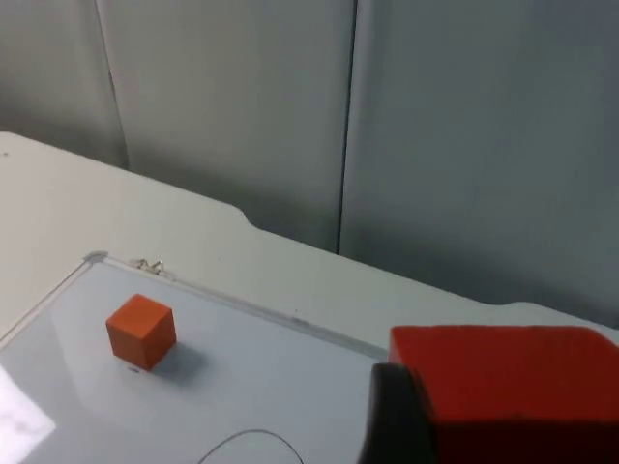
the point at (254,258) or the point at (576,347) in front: The point at (576,347)
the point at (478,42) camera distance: 24 in
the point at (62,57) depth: 36 in
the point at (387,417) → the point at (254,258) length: 27 in
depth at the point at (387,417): 4 in
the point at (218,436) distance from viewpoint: 22 in
